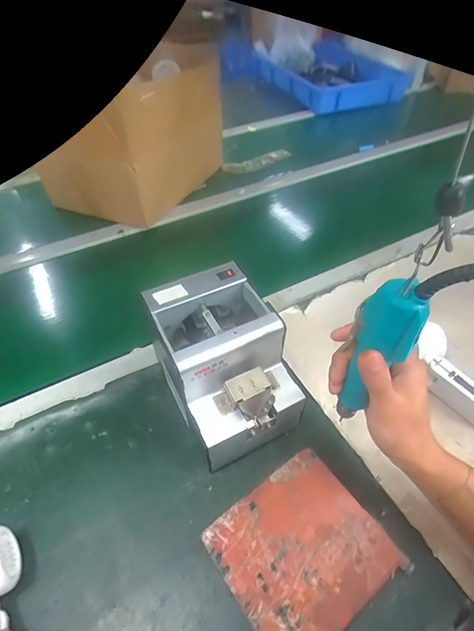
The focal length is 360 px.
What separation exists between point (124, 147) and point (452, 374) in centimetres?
64.9

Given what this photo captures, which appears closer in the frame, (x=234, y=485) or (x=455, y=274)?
(x=455, y=274)

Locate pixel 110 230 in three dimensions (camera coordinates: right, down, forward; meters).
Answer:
(-0.275, -0.185, 0.773)

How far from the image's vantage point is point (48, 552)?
1.208ft

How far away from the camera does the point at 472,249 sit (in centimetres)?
79.0

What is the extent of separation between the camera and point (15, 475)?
41.7 centimetres

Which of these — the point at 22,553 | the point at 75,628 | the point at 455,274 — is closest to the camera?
the point at 455,274

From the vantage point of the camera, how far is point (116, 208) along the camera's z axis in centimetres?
77.8

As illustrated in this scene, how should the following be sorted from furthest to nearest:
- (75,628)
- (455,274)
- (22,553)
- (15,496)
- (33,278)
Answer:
(33,278), (15,496), (22,553), (75,628), (455,274)

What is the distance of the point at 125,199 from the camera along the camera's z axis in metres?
0.748

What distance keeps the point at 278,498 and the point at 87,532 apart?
0.207 metres

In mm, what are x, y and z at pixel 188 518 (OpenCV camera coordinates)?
(-53, 221, 389)

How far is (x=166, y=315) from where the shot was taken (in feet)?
1.365

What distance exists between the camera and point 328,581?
0.318m

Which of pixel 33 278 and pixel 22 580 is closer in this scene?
pixel 22 580

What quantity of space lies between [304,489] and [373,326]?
192 millimetres

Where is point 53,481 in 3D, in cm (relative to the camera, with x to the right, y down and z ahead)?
(-21.3, 19.3, 41.5)

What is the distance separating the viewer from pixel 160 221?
2.582ft

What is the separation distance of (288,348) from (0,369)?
556mm

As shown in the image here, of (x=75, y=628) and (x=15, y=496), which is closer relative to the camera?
(x=75, y=628)

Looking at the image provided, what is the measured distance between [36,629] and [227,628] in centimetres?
17.6

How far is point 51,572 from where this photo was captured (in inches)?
14.02

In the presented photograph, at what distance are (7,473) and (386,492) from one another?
43.8cm
